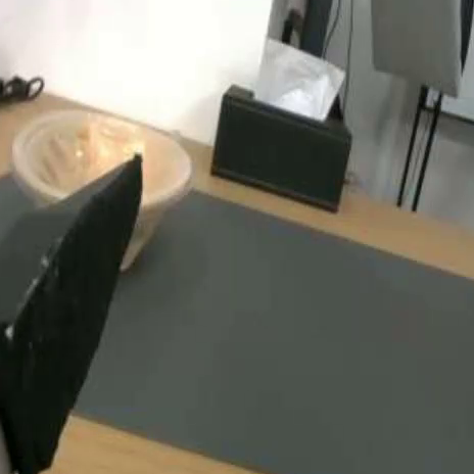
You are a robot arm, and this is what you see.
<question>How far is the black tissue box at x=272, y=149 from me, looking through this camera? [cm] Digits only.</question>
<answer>71.7</answer>
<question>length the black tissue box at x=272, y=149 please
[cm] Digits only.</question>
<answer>19.2</answer>
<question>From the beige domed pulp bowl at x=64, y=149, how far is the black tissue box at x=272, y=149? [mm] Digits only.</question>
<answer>309</answer>
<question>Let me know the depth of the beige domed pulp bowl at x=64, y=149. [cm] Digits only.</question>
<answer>47.5</answer>
